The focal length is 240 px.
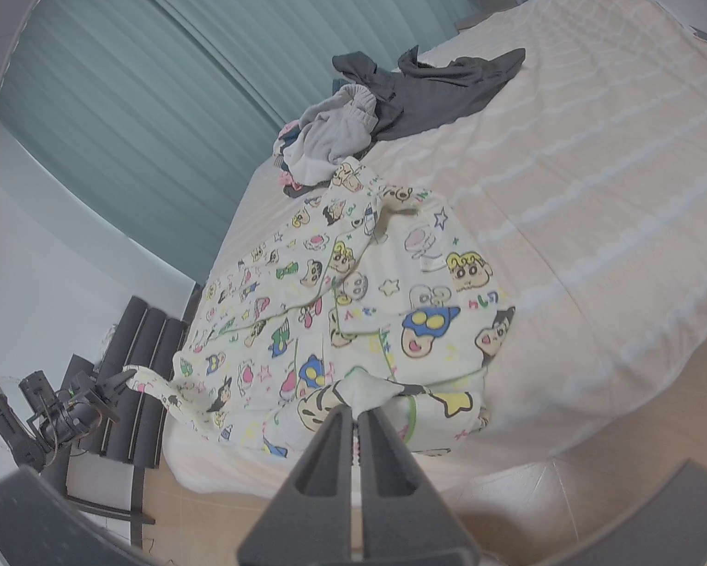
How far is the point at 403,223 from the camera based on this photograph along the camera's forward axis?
28.8 cm

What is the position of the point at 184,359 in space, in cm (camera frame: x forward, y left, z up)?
(43.1, 36.1, -16.5)

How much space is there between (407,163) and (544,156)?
21.1 centimetres

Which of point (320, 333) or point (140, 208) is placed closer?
point (320, 333)

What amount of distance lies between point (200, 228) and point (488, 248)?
2156 millimetres

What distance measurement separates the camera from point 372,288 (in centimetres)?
25.4

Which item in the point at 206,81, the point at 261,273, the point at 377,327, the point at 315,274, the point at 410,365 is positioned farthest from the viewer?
the point at 206,81

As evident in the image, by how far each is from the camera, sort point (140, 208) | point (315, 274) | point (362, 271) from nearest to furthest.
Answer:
point (362, 271), point (315, 274), point (140, 208)

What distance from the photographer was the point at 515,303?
172 millimetres

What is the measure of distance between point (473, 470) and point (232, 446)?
27.5cm

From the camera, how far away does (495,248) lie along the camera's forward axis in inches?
8.13

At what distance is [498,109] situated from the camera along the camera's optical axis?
0.311 m

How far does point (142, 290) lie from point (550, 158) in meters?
2.407

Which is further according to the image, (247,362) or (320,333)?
(247,362)

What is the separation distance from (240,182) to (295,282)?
5.317 feet

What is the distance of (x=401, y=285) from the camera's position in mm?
233

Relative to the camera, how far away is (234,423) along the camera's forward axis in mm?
245

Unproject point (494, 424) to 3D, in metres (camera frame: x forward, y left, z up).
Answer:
(0.142, -0.101, -0.101)

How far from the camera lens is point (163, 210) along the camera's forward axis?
156.1 centimetres

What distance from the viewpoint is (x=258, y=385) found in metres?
0.275

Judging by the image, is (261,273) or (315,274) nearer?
(315,274)

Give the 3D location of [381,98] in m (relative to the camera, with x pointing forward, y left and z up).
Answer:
(0.434, -0.062, 0.396)

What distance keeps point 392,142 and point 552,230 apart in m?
0.384
